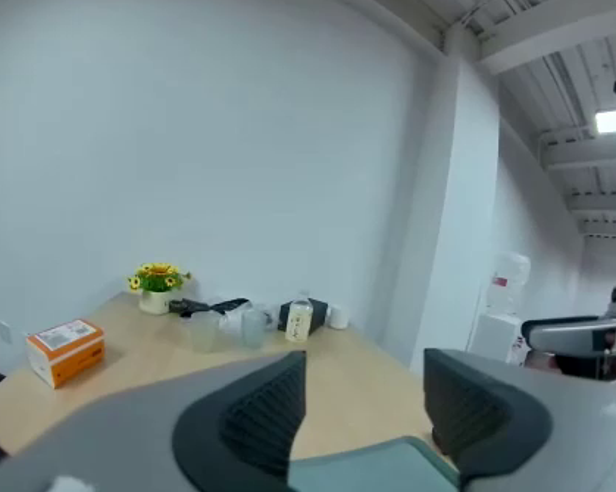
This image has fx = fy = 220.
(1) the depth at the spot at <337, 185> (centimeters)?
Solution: about 107.5 cm
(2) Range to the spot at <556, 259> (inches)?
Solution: about 85.0 in
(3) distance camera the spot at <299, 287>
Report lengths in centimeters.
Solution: about 105.7 cm
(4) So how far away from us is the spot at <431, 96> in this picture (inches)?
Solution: about 46.5 in
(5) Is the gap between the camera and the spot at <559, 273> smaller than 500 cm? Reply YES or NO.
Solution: YES
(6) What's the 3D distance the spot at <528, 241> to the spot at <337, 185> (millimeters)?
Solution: about 2531 mm
